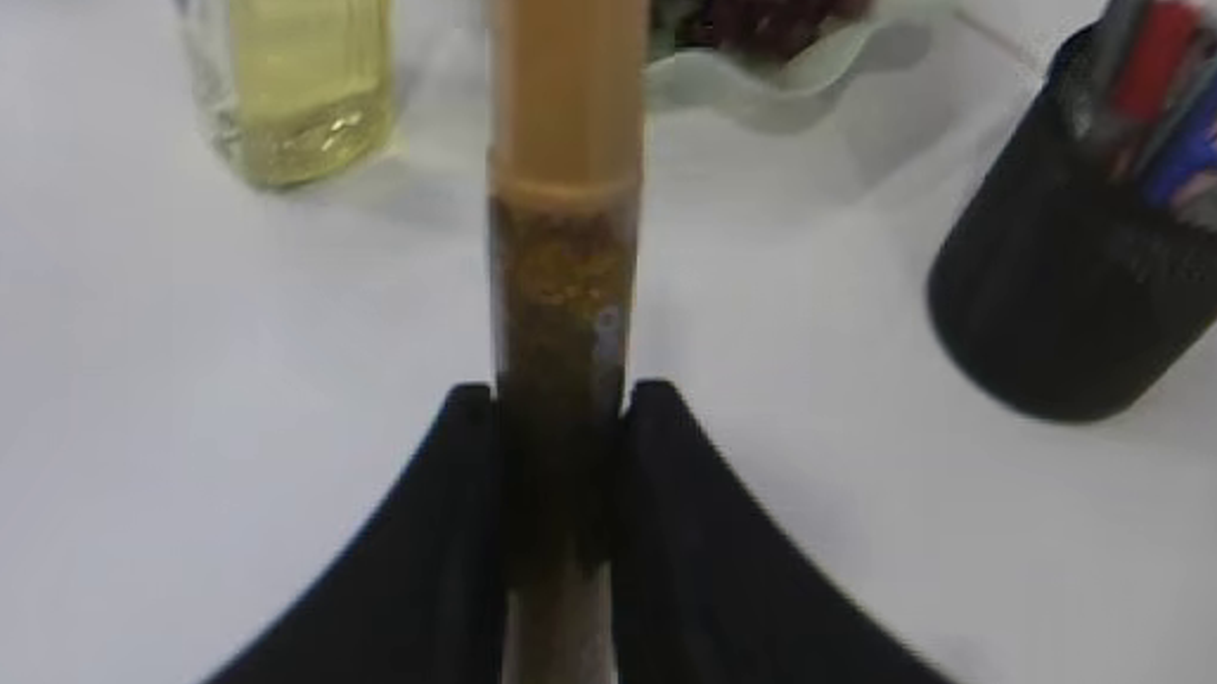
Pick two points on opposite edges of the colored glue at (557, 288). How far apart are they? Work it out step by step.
Actual size ≈ 1.3 cm
Opposite edges: (491, 288), (633, 288)
Apparent size = 633 − 491 = 142 px
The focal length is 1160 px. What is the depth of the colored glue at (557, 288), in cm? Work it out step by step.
Distance = focal length × actual size / apparent size = 1160 × 1.3 / 142 = 10.6 cm
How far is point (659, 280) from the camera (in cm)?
40.1
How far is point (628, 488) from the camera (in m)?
0.102
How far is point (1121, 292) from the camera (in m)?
0.330
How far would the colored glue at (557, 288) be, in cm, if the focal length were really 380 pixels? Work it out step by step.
Distance = focal length × actual size / apparent size = 380 × 1.3 / 142 = 3.5 cm
